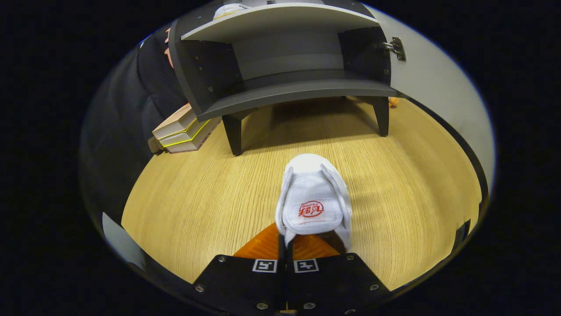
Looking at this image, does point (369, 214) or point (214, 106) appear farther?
point (214, 106)

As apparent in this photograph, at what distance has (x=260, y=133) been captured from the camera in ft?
1.075

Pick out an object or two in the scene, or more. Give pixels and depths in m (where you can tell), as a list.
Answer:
- dark shoe cabinet [289, 92]: 0.174 m
- metal hinge [396, 47]
- pale wood-grain floor [197, 197]: 0.223 m
- white shoe [314, 197]

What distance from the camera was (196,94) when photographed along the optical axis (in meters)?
0.169

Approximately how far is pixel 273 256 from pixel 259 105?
20.1cm

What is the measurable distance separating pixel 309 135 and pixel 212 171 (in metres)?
0.215

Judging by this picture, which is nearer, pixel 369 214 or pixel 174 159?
pixel 369 214

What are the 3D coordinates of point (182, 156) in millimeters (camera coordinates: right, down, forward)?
(-293, -24, 340)

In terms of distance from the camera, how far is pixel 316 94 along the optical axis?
17.5 cm

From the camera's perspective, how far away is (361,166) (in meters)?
0.205

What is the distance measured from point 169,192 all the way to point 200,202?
0.398 feet

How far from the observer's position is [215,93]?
226mm

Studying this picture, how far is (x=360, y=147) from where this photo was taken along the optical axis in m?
0.234

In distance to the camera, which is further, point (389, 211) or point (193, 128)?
point (193, 128)

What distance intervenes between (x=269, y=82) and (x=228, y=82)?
108 mm

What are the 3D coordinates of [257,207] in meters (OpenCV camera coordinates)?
(-0.038, 0.070, 0.191)

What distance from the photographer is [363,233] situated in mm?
134

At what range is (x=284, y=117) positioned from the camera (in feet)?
1.189
